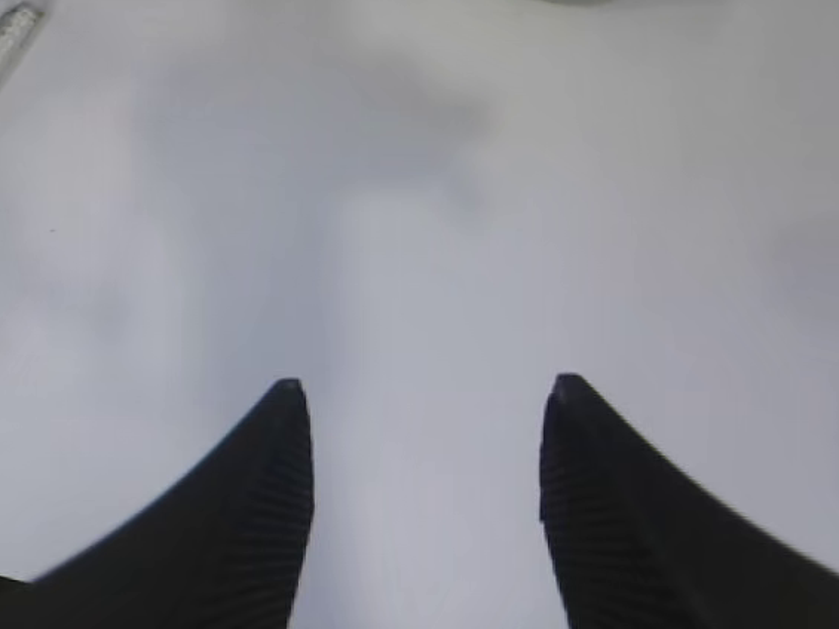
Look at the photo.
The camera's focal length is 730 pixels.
Q1. In the wrist view, how should the gripper be shifted to sit in line with the grey pen at [6, 42] in centimeters?
A1. 19.6 cm to the left and 1.6 cm up

Q2. What forward distance along the tool axis separates the fingertips from the grey pen at [6, 42] in centimeters?
A2. 26.9 cm

